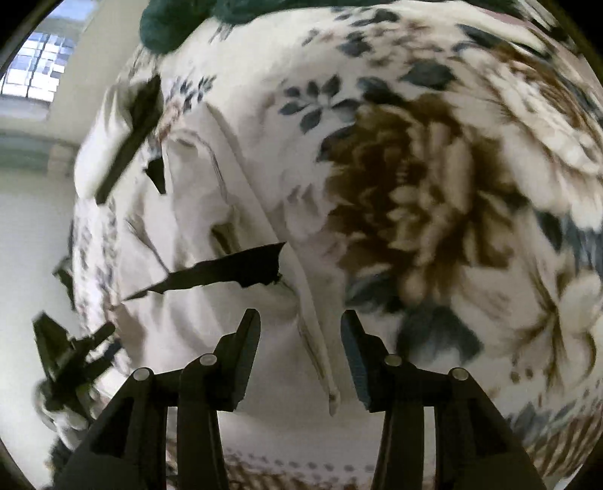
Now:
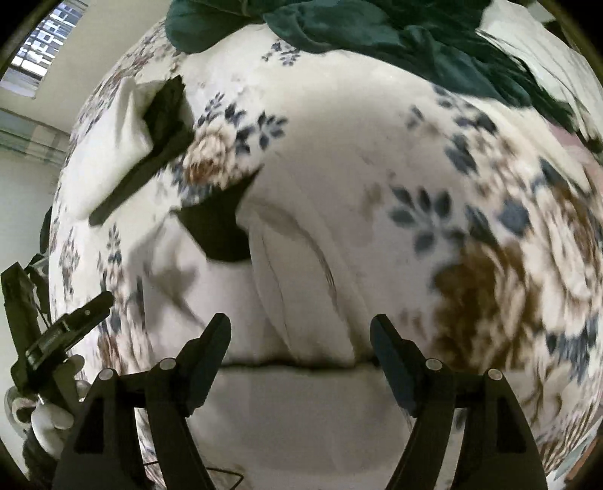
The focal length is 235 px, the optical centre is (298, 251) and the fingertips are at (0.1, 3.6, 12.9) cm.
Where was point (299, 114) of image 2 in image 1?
[224, 70]
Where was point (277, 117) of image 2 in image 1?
[210, 77]
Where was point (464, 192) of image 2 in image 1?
[356, 69]
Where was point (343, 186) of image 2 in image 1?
[244, 104]
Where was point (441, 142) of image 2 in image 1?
[334, 43]
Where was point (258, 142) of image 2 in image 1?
[196, 99]
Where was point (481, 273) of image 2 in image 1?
[385, 131]
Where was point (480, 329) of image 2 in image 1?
[401, 199]
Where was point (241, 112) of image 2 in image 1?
[189, 84]
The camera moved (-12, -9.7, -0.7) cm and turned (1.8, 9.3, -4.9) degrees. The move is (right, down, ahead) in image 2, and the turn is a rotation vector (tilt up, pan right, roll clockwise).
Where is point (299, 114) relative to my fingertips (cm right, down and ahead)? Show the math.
Same point in image 1: (224, 70)
Lens distortion: too large to triangulate
Estimated depth ≈ 23.8 cm
Right of the camera ≈ 0.1 cm
Down from the camera ≈ -15.9 cm
Offset = (right, down, depth) - fingertips = (0.1, -15.9, 23.8) - (0.1, 3.6, 12.9) = (0.0, -19.5, 10.9) cm
Between the fingers? no
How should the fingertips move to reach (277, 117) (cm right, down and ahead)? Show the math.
Same point in image 1: (210, 77)
Lens distortion: too large to triangulate
Estimated depth ≈ 24.5 cm
Right of the camera ≈ -2.5 cm
Down from the camera ≈ -16.0 cm
Offset = (right, down, depth) - fingertips = (-2.5, -16.0, 24.5) - (0.1, 3.6, 12.9) = (-2.6, -19.6, 11.6) cm
Between the fingers? no
